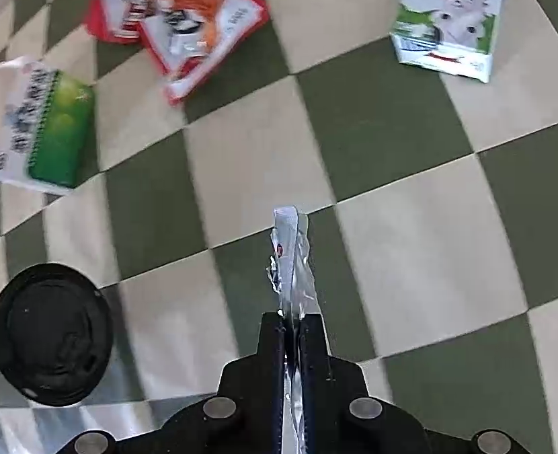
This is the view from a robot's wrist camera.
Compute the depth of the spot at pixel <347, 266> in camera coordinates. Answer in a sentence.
Measured from the camera, the spot at pixel <347, 266> is 8.0 in away.

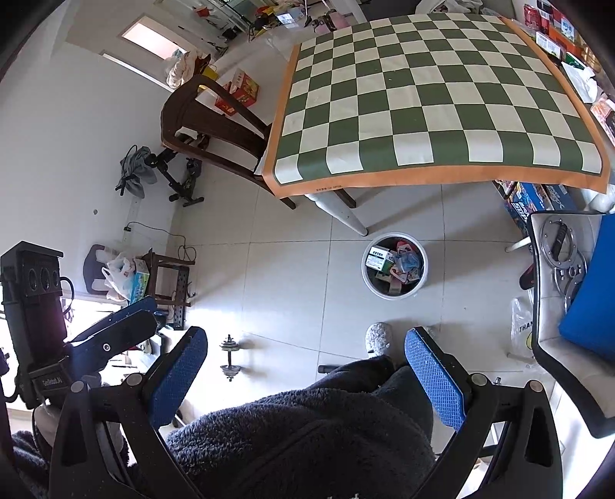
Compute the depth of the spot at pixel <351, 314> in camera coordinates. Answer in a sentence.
Measured from the camera, the spot at pixel <351, 314> is 45.1 in away.

